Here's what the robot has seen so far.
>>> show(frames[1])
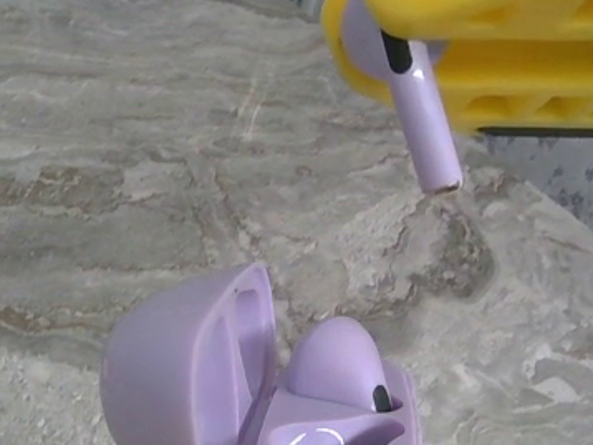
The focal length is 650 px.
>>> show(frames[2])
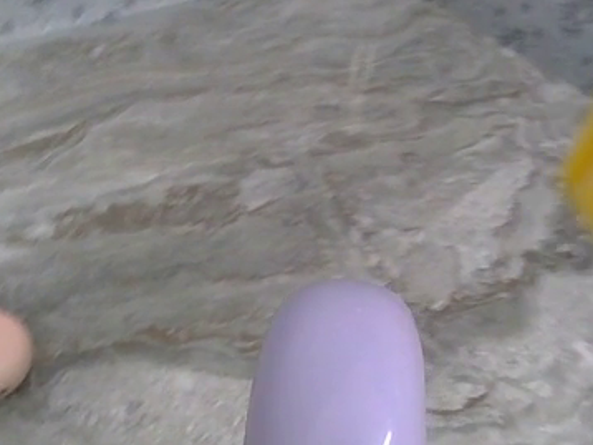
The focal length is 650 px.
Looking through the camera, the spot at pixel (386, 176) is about 0.479 m away.
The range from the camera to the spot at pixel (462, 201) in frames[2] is 0.472 m.
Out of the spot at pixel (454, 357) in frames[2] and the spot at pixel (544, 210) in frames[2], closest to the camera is the spot at pixel (454, 357) in frames[2].
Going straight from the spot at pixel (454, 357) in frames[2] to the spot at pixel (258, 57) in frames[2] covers 0.324 m.
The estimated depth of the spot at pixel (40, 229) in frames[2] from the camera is 0.388 m.
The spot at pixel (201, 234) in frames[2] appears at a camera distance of 0.406 m.
